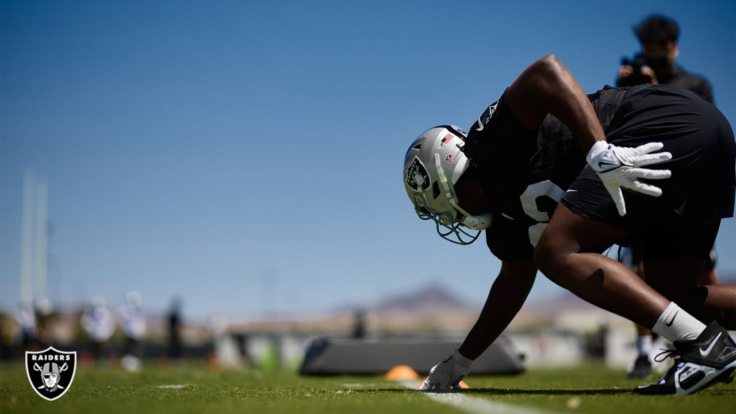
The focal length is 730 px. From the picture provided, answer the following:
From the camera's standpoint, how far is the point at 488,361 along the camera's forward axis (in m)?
8.01

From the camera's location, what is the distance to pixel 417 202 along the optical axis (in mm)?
4027

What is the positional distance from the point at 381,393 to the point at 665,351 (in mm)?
1491

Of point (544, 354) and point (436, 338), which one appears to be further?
point (544, 354)

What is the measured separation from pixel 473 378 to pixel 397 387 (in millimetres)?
2952

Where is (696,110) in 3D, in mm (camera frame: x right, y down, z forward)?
(1526, -450, 3393)

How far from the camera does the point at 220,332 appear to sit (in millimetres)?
33312

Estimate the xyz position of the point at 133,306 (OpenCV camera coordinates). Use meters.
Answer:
(-7.02, 2.97, 21.89)

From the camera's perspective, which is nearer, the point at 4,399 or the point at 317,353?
the point at 4,399

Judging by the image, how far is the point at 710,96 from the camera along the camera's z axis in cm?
599

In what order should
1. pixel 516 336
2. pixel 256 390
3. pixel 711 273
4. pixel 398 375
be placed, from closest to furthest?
pixel 256 390 → pixel 711 273 → pixel 398 375 → pixel 516 336

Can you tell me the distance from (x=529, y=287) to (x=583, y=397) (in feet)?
3.45

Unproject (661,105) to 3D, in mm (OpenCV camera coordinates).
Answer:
(1373, -475, 3416)

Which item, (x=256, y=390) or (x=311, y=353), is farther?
(x=311, y=353)

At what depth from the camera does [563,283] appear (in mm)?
3375

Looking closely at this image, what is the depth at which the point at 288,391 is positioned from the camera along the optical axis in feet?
14.4

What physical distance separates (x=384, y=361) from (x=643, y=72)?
4.12 metres

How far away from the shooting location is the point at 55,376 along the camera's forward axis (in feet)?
11.2

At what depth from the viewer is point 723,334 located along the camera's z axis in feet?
10.4

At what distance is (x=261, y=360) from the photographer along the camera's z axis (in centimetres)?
2936

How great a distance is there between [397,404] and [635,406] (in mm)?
968

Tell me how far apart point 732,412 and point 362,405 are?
1.44 meters

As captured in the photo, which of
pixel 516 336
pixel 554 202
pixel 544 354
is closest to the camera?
pixel 554 202
